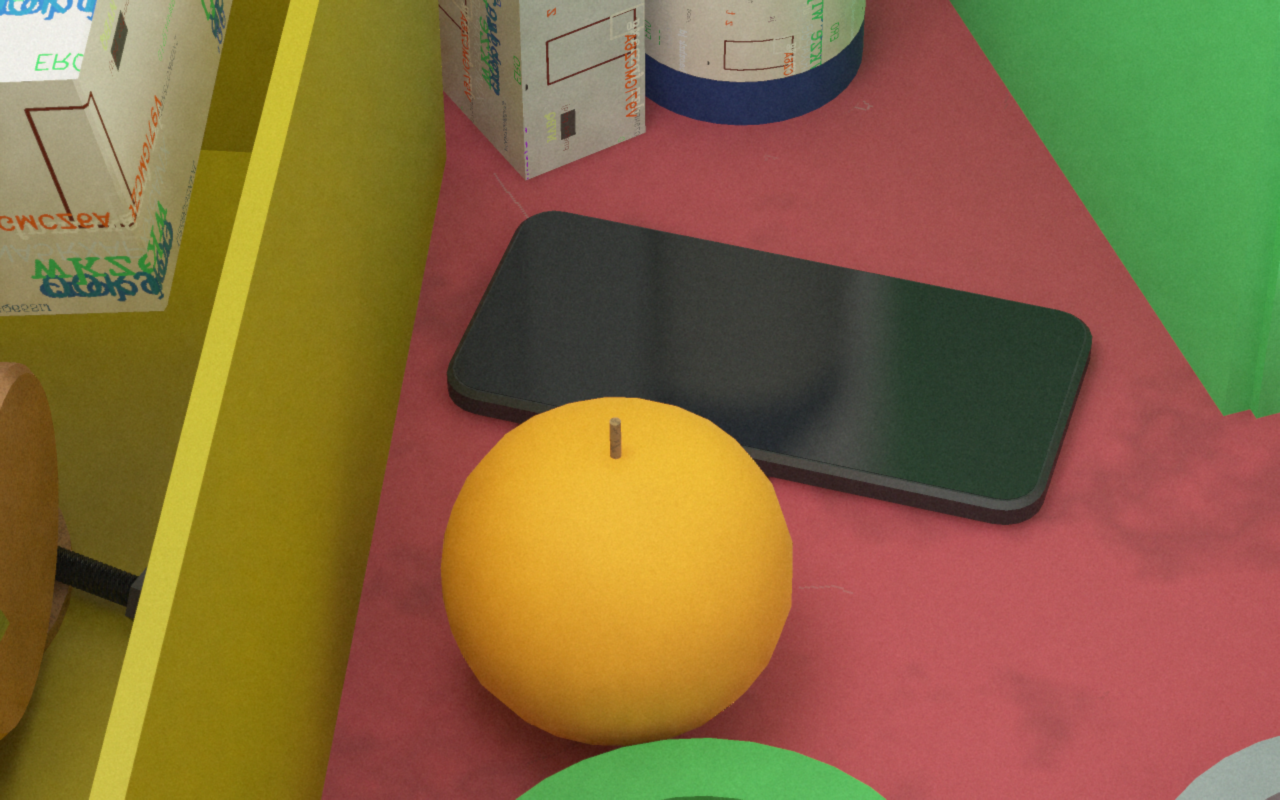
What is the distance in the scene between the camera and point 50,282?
790 millimetres

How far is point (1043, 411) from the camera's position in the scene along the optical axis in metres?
0.926

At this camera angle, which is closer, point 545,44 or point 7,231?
point 7,231

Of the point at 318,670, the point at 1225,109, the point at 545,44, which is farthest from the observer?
the point at 545,44

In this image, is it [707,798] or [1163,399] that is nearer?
[707,798]

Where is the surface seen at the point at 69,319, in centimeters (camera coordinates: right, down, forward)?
(-14.3, -2.0, 96.0)

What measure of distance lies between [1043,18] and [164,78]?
28.3 centimetres

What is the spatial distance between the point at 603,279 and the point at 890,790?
6.84 inches

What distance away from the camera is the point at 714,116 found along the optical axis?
3.335 feet

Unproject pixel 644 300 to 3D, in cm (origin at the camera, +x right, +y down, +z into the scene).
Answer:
(0.1, -2.5, 95.6)

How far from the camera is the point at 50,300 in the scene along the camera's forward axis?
0.795 metres

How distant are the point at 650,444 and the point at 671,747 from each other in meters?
0.066

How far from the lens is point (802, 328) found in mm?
948

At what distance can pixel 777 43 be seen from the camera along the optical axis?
1000 mm

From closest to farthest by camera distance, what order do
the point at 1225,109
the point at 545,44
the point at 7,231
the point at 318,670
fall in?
the point at 7,231 → the point at 318,670 → the point at 1225,109 → the point at 545,44

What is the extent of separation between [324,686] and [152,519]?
0.086m

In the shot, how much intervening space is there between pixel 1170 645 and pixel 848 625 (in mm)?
74

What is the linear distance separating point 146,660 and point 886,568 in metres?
0.287

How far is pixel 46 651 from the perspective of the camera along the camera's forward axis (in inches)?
34.60

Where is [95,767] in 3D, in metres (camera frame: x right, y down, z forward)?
(-0.122, 0.082, 0.854)

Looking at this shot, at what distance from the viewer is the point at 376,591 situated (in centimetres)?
89.6

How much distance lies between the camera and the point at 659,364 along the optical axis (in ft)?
3.081
